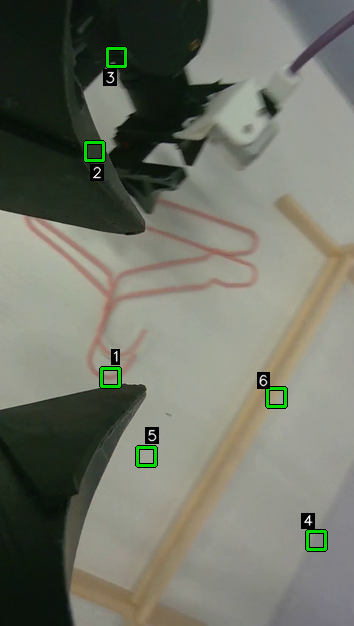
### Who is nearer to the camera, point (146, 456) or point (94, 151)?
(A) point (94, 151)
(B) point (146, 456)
(A)

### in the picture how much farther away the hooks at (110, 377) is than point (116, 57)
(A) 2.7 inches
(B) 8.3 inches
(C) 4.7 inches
(B)

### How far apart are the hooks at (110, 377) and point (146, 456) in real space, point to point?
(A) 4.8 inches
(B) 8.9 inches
(A)

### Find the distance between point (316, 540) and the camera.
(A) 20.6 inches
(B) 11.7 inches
(A)

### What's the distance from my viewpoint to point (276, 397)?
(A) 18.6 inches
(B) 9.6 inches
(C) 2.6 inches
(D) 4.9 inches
(A)

